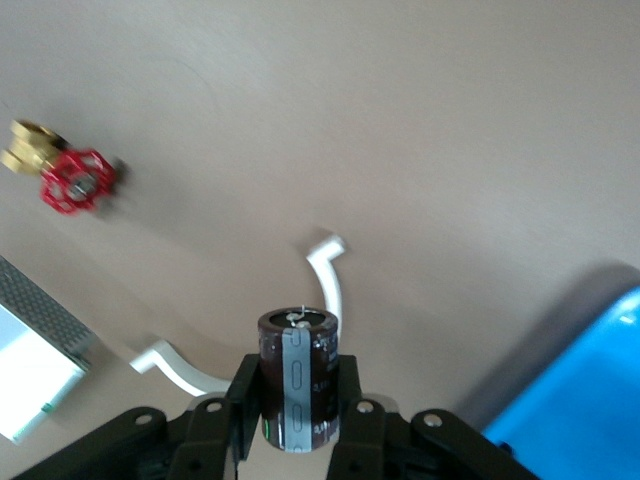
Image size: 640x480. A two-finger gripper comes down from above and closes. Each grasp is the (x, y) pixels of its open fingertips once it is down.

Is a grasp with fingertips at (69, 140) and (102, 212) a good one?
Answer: No

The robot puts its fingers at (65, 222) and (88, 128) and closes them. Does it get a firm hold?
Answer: Yes

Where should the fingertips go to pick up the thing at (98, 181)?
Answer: [[74, 225], [104, 135]]

